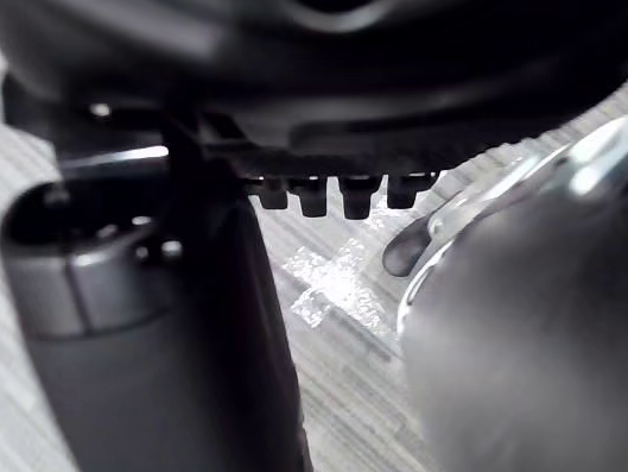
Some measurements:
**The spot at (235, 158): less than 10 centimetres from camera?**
Yes.

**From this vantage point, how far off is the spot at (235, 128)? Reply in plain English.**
Approximately 6.1 centimetres.

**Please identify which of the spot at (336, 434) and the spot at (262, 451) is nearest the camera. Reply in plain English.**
That would be the spot at (262, 451).

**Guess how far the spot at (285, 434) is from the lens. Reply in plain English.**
6.9 centimetres.

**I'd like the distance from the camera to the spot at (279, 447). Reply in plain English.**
Depth: 6.7 centimetres.

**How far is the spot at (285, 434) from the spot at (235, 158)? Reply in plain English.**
Roughly 5.6 centimetres in a straight line.

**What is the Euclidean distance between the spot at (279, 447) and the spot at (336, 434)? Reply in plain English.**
Best guess: 63.5 centimetres.

